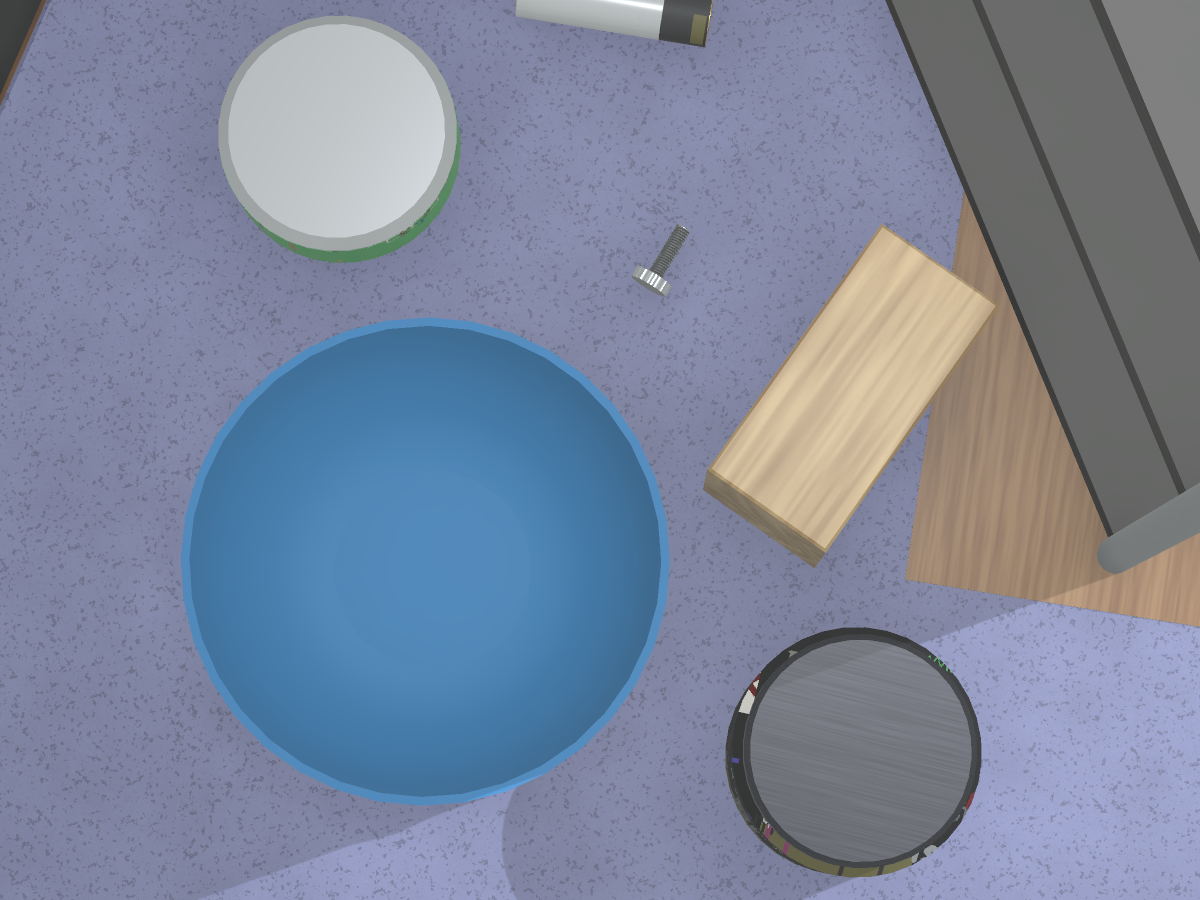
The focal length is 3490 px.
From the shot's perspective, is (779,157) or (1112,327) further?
(779,157)

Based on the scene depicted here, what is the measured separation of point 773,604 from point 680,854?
95mm

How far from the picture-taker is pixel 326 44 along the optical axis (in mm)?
1240

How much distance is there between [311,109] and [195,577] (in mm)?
172

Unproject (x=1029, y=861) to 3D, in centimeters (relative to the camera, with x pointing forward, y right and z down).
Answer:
(124.2, 15.3, 14.6)

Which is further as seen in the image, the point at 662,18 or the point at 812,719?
the point at 662,18

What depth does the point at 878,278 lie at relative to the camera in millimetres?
1190

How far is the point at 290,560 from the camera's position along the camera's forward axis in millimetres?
1247

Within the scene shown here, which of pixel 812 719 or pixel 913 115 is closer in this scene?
pixel 812 719

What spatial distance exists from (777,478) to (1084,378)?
134 millimetres

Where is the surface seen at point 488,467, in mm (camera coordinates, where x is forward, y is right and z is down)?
(1254, -40, 6)

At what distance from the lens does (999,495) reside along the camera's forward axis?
1256mm

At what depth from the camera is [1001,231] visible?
1.252m

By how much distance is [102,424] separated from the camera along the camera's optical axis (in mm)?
1262

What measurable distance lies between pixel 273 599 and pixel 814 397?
0.685ft

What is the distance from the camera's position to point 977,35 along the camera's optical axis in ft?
4.133

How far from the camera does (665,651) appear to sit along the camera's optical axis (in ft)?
4.105

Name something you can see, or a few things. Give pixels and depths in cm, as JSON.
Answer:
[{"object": "bowl", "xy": [425, 561], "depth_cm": 125.1}, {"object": "block", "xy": [848, 395], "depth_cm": 118.6}]
